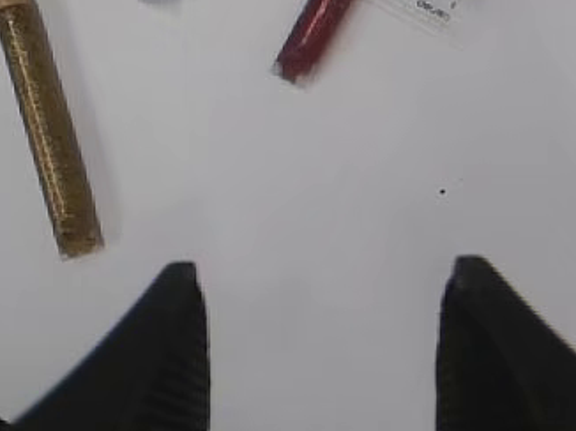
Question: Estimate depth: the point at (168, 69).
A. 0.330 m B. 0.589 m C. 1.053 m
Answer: A. 0.330 m

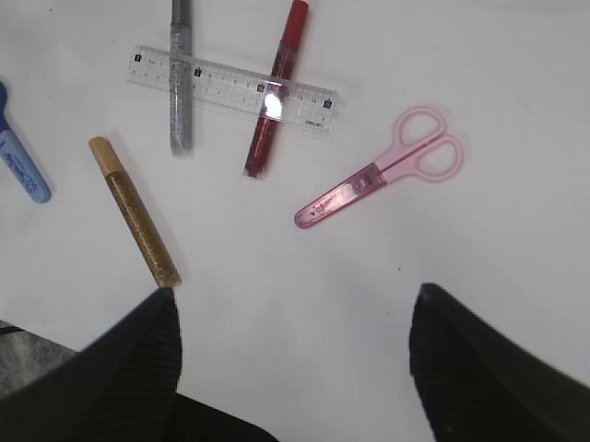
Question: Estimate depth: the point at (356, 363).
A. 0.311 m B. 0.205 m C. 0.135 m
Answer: A. 0.311 m

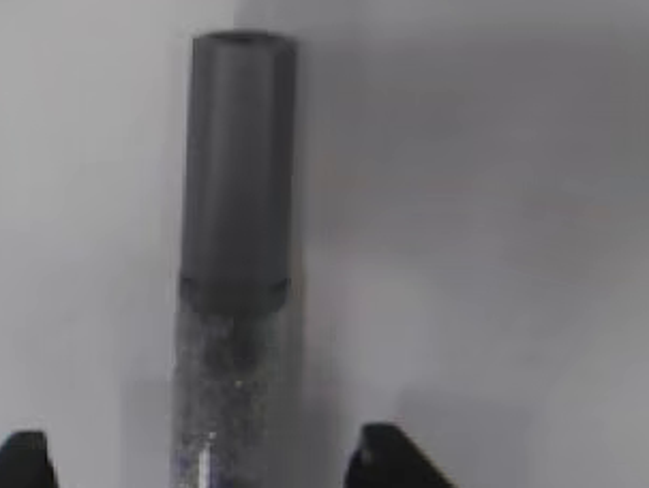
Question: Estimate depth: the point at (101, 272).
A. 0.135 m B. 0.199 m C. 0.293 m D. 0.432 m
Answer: A. 0.135 m

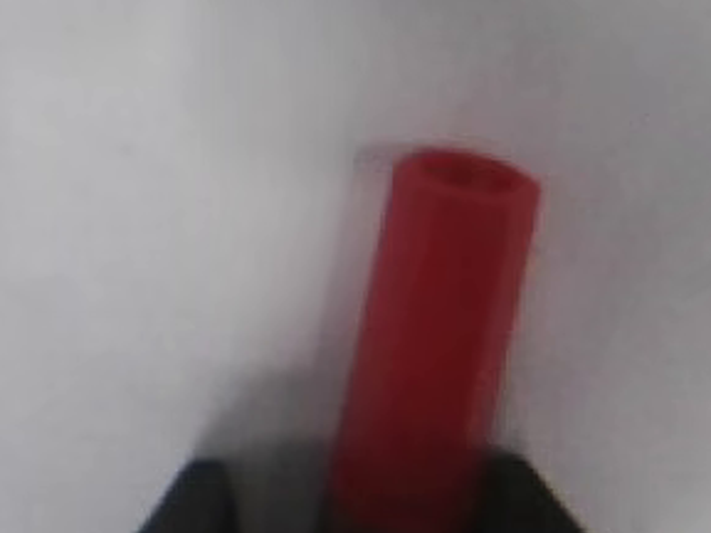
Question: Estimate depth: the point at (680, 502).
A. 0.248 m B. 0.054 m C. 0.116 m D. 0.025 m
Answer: C. 0.116 m

